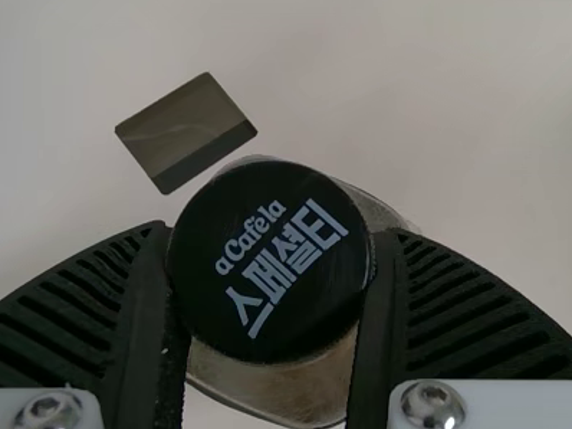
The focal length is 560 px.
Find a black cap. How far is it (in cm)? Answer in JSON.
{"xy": [270, 244], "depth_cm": 10.5}
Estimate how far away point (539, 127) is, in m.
0.31
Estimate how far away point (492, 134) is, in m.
0.31
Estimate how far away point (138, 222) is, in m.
0.28
